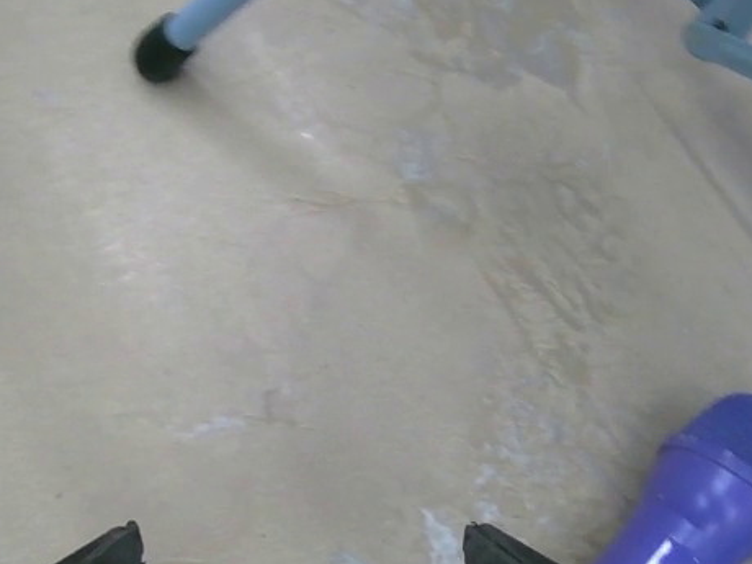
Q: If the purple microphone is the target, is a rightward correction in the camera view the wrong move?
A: no
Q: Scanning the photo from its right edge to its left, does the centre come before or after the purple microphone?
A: after
